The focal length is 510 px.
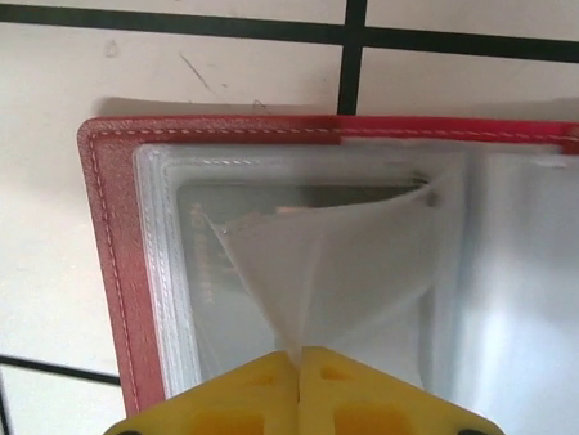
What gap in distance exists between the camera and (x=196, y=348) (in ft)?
0.43

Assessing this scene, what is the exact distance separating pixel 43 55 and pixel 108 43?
0.054 feet

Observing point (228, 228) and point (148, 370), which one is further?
point (148, 370)

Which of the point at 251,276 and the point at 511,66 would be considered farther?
the point at 251,276

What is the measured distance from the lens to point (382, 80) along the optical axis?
0.10 metres

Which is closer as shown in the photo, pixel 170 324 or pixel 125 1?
pixel 125 1

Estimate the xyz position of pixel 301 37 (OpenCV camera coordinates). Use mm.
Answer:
(2, -36, 100)

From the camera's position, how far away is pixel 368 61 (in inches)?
3.94

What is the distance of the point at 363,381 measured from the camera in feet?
0.26

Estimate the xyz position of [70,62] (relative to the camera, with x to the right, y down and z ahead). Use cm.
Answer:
(-4.9, -3.5, 11.1)

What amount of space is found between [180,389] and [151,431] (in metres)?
0.08

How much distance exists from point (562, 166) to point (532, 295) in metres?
0.03

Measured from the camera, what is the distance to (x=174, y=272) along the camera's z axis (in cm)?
12.4

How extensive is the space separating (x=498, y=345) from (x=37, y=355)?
0.13 metres

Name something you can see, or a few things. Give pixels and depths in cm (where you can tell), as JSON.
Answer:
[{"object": "pale see-through sleeve", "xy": [326, 264]}, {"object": "dark card", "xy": [261, 200], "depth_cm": 11.3}]

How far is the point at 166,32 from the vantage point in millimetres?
104

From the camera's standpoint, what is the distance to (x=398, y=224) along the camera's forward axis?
108 millimetres

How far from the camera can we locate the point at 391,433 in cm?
7.3
